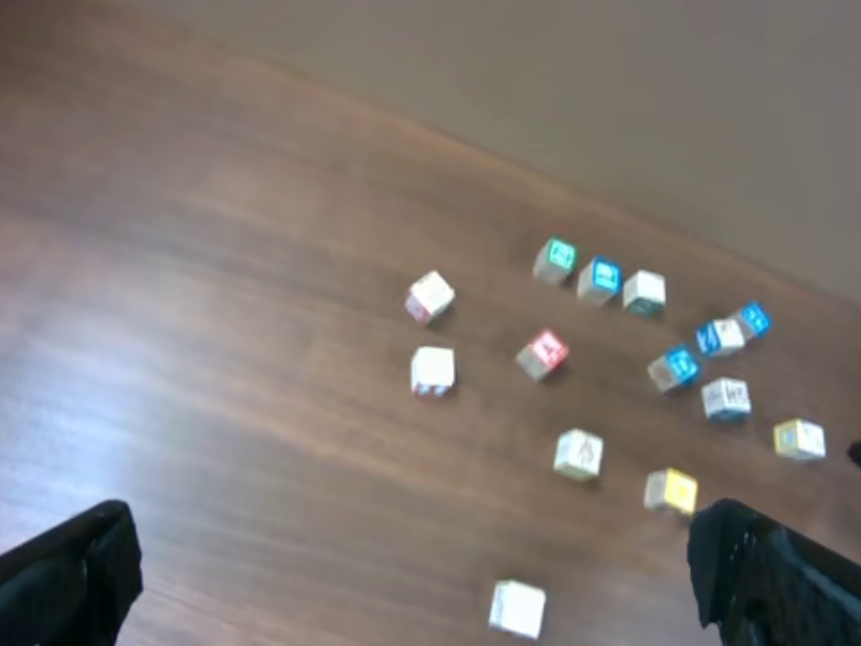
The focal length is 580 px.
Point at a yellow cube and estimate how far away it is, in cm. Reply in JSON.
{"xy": [671, 487], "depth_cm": 49.8}
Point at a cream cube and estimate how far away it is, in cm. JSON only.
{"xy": [521, 600], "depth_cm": 42.6}
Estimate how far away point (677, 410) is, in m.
0.566
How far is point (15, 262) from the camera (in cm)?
47.3
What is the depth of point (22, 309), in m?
0.458
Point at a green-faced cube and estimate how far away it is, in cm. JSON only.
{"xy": [556, 259], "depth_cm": 57.6}
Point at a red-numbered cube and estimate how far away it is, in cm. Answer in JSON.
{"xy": [540, 357], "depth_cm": 52.3}
